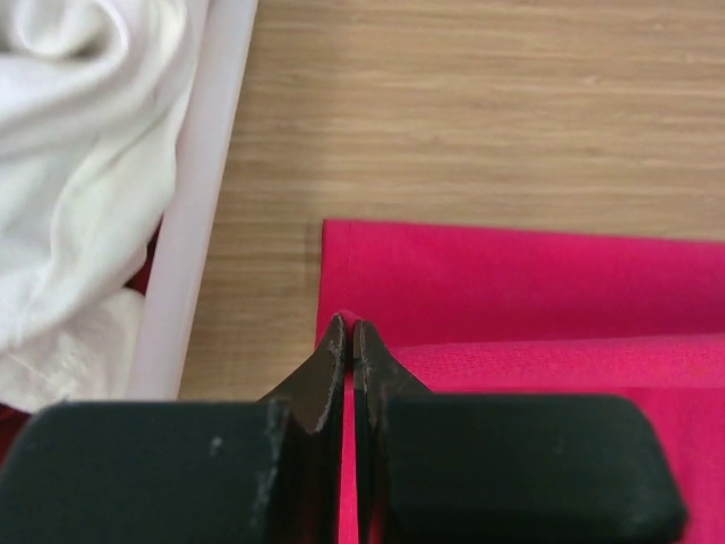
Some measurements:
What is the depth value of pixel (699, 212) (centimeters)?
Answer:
26
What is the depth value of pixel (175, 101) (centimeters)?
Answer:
12
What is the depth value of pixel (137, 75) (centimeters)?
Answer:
10
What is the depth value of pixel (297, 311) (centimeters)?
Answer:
23
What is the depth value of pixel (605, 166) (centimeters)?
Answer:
25
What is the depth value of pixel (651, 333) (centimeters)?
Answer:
24
